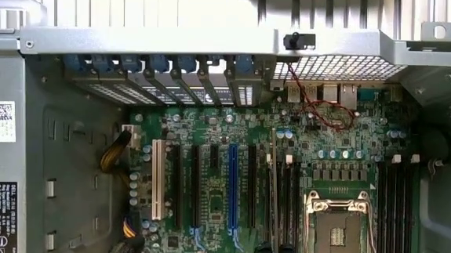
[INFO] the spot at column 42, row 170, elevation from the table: 0.129 m.
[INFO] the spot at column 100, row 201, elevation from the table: 0.043 m.
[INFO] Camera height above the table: 0.338 m.
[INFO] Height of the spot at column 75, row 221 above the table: 0.085 m.
